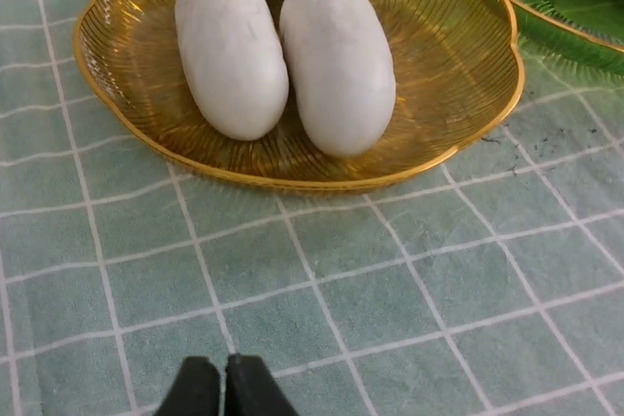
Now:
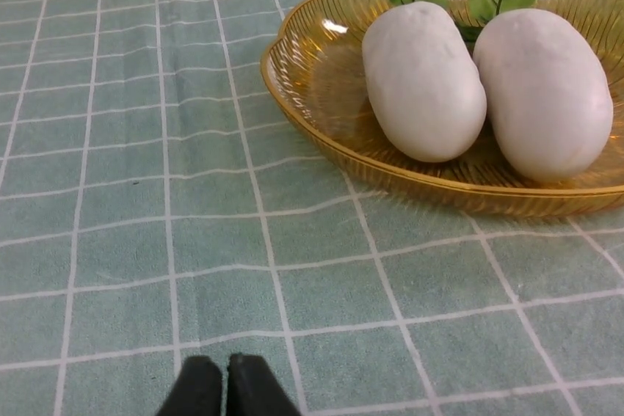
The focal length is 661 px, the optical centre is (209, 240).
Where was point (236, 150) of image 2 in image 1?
[59, 128]
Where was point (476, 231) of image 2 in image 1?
[281, 210]
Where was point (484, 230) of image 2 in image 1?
[287, 208]
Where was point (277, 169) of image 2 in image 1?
[100, 150]
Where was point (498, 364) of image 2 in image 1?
[297, 341]
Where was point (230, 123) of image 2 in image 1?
[51, 95]
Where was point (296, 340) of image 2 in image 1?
[125, 337]
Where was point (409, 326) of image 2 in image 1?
[224, 312]
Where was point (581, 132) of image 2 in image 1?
[365, 119]
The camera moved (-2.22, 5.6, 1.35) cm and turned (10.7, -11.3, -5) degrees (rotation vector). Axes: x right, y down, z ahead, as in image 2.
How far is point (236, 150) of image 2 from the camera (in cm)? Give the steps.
Same point in image 1: (59, 128)
Lens distortion: small
Corrected for the turn = (59, 128) rotated by (-10.7, 11.3, 5) degrees = (198, 247)
Shift in y = 247 - 150 = 97 px
Pixels from centre = 247 - 240 = 7 px
Depth = (focal length · move down - pixels from centre · move ahead) / shift = (661 · 5.6 - 7 · 1.35) / 97 = (3701.6 - 9.45) / 97 = 3692.15 / 97 = 38.1 cm
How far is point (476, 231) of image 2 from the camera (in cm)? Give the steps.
Same point in image 1: (281, 210)
Lens distortion: small
Corrected for the turn = (281, 210) rotated by (-10.7, 11.3, 5) degrees = (416, 348)
Shift in y = 348 - 231 = 117 px
Pixels from centre = 348 - 240 = 108 px
Depth = (focal length · move down - pixels from centre · move ahead) / shift = (661 · 5.6 - 108 · 1.35) / 117 = (3701.6 - 145.8) / 117 = 3555.8 / 117 = 30.4 cm
